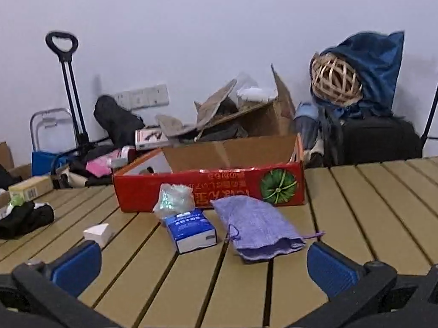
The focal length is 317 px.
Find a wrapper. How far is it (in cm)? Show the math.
Position in the image: (175, 196)
Edges: (155, 204), (192, 193)
Span in pixels = √((192 − 155)² + (204 − 193)²) = 39 px
True span ≈ 5.8 cm
Distance = focal length × true span ÷ span in pixels = 317 × 5.8 ÷ 39 = 47.1 cm
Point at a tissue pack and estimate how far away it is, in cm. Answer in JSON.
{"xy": [192, 230], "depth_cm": 40.3}
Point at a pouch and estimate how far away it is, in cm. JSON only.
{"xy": [258, 230], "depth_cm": 36.7}
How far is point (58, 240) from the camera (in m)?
0.492
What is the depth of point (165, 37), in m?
1.239
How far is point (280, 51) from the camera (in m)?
1.159
